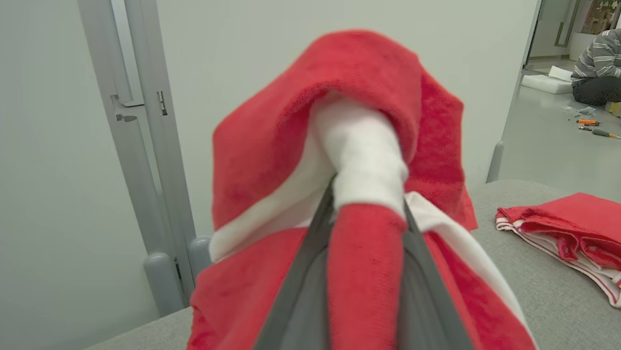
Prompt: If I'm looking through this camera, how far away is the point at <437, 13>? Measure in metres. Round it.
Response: about 0.66 m

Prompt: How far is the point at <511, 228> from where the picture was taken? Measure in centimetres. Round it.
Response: about 43 cm

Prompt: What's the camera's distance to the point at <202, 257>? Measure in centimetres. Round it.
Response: about 62 cm

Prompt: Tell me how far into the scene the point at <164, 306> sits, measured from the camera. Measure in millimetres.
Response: about 614 mm

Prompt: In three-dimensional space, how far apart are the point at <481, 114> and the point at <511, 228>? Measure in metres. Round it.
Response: about 0.57 m

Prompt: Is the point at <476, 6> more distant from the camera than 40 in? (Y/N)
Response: N

